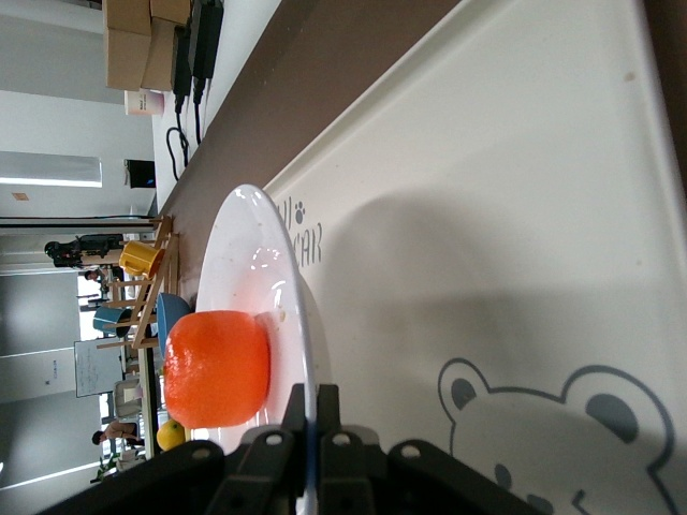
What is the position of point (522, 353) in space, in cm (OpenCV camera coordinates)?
(7.3, 3.9, 17.2)

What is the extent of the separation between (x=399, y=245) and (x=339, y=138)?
0.10 meters

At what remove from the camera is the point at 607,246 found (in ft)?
0.46

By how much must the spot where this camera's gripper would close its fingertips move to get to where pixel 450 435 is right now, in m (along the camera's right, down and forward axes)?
(0.064, 0.030, 0.047)

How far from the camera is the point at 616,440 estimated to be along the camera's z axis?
0.14 meters

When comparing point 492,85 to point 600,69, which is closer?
point 600,69

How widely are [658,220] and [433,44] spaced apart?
0.13 m

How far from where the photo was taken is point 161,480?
0.10m

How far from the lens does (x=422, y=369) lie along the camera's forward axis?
0.742ft

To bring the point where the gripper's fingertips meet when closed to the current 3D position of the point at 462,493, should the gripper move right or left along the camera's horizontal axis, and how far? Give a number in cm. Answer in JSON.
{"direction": "right", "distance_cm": 3.7}

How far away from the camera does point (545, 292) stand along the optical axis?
16.2 centimetres

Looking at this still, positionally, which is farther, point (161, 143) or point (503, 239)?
point (161, 143)

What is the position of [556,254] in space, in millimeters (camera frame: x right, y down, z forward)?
(80, -2, 157)

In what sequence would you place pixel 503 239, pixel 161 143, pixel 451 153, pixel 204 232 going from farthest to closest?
pixel 161 143 > pixel 204 232 > pixel 451 153 > pixel 503 239

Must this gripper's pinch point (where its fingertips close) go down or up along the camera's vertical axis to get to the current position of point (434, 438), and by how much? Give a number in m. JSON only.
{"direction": "down", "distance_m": 0.036}

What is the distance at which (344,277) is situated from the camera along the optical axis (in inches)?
11.57

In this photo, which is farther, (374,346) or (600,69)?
(374,346)

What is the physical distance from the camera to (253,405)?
0.757ft

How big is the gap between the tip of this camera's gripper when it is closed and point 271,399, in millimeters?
75

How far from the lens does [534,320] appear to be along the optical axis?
0.17 metres

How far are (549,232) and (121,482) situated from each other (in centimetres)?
15.9

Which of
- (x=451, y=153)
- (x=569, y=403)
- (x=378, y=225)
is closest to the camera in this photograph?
(x=569, y=403)

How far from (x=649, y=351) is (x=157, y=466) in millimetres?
149

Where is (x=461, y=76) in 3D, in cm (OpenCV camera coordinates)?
(5.4, -8.6, 19.4)

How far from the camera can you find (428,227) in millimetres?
217

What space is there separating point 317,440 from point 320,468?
2.1 cm

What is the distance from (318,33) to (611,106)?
24.6 cm
